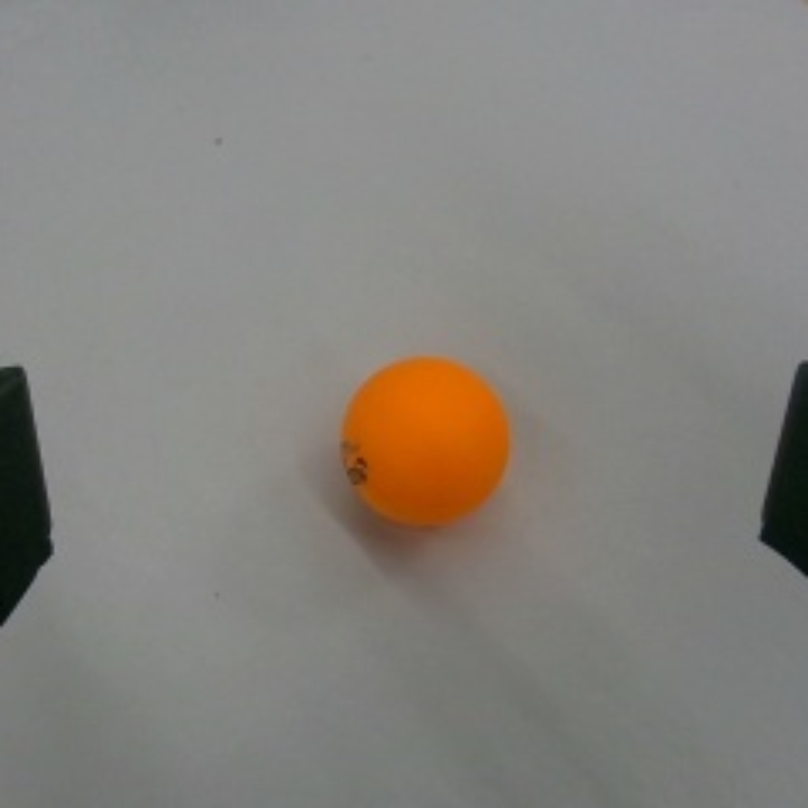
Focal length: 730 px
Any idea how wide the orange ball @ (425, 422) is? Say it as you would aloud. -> Thirty-nine millimetres
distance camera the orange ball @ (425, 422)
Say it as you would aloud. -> One hundred sixty-three millimetres
